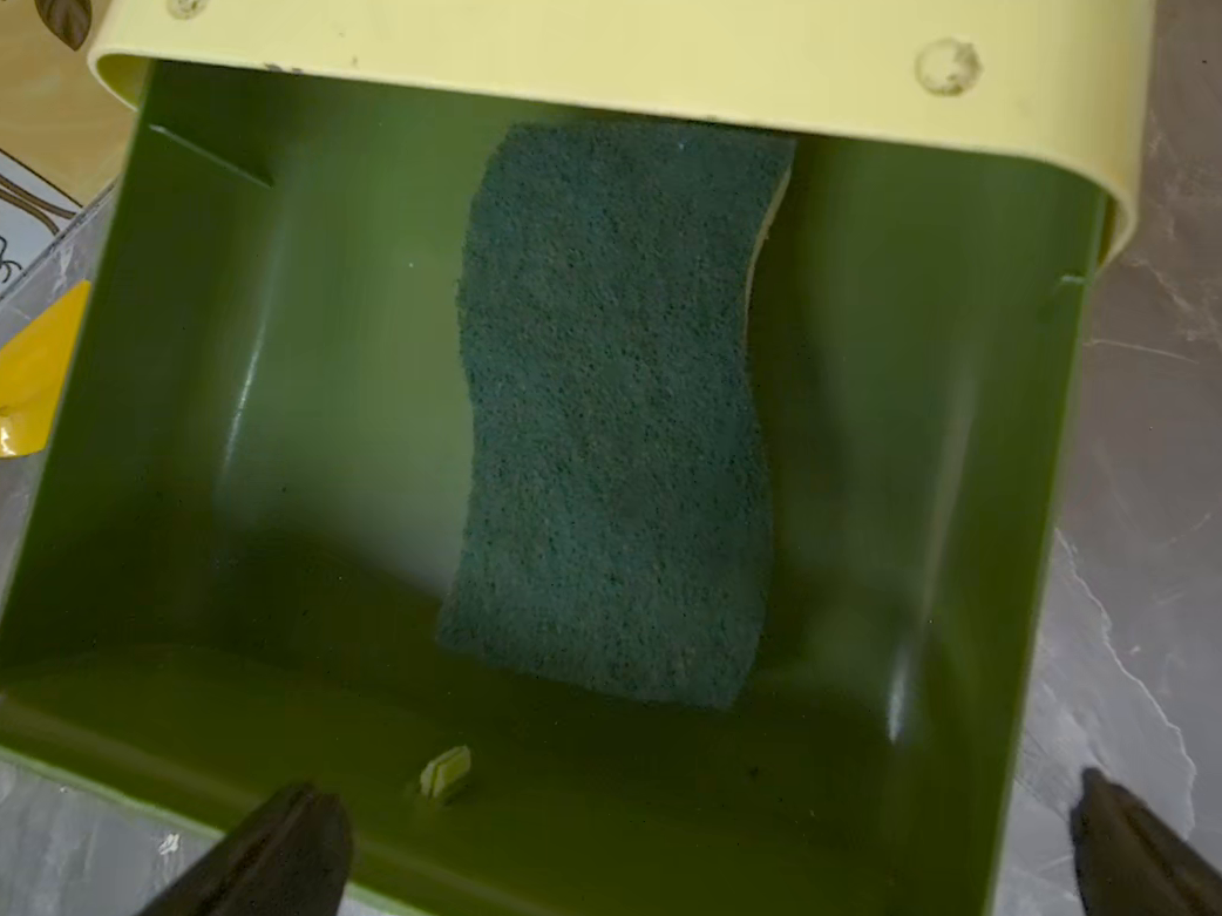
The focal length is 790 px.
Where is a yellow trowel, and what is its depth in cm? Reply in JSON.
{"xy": [7, 407], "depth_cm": 37.5}
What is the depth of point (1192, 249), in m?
0.331
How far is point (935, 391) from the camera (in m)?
0.164
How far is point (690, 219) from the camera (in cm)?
17.7
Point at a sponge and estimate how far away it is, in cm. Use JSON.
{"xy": [609, 592], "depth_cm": 17.0}
